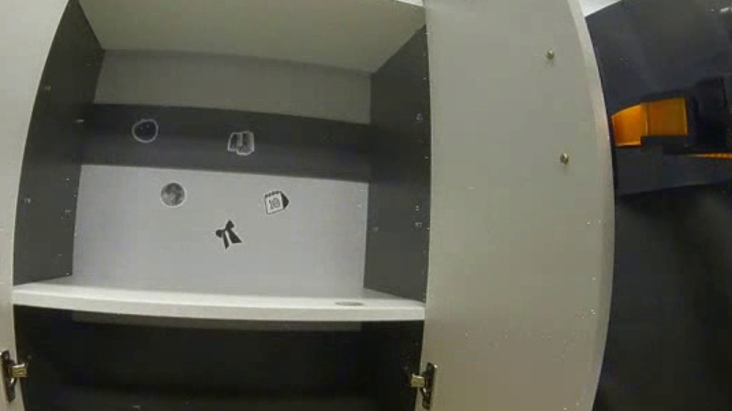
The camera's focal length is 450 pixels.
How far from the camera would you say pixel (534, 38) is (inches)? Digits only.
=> 13.1
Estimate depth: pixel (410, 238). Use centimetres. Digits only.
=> 55.5
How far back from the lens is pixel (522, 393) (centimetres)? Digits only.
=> 30.8
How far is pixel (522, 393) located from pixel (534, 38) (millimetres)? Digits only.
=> 330
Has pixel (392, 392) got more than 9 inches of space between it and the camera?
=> Yes.
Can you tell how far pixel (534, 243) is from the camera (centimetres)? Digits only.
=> 32.8
